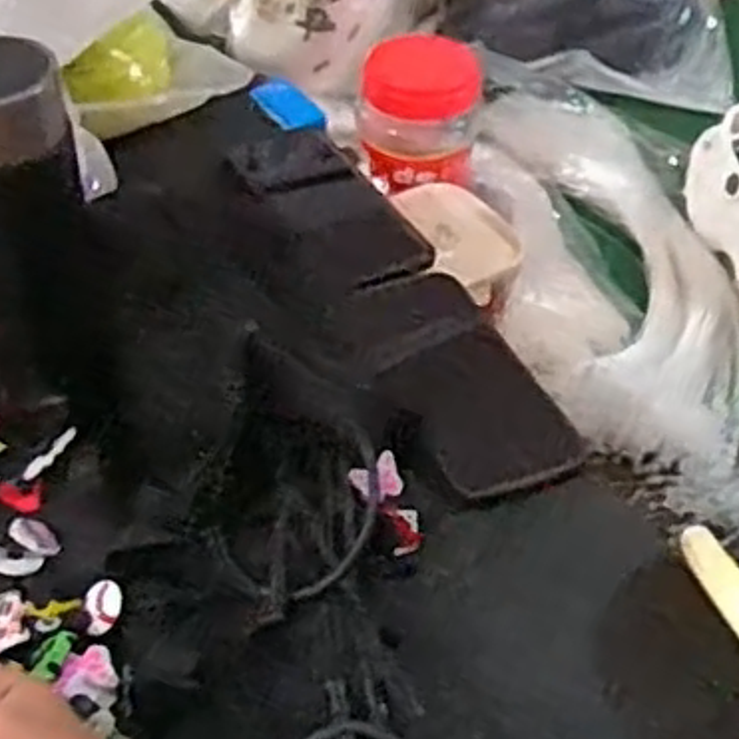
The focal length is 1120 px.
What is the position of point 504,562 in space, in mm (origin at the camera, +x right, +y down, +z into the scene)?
(64, 94, 547)

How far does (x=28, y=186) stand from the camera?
50.3 cm

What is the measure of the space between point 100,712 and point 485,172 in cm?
57.1

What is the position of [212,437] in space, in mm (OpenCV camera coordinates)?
(-78, 34, 541)

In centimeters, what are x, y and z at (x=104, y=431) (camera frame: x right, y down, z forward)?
(-13.5, 3.2, 55.6)

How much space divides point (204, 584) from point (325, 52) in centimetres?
55.2

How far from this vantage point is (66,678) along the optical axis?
0.484 m

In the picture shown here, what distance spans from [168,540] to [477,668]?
155 mm

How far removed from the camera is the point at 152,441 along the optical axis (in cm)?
54.5

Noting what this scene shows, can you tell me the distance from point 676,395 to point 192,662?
41.2cm

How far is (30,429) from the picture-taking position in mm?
574

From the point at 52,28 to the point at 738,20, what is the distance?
79.3 cm

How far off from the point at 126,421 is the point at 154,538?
64mm

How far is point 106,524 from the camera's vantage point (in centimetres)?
53.3

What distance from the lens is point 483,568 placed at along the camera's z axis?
54.2 centimetres

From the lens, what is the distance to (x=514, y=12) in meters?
1.043

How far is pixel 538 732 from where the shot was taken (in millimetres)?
489

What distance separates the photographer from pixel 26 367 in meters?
0.563
